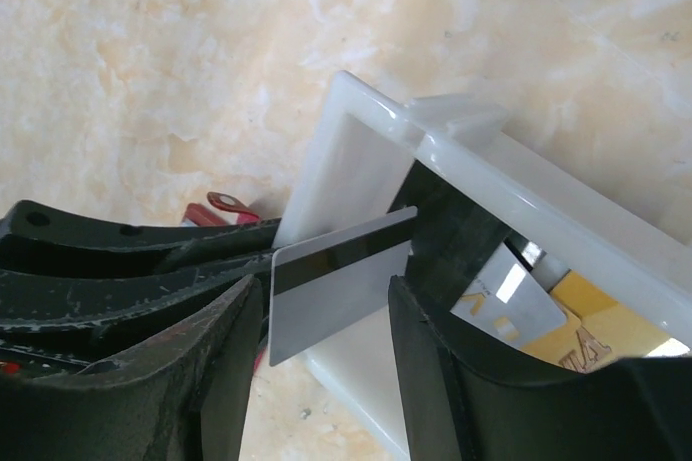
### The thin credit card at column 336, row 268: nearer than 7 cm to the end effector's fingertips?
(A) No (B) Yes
(B) Yes

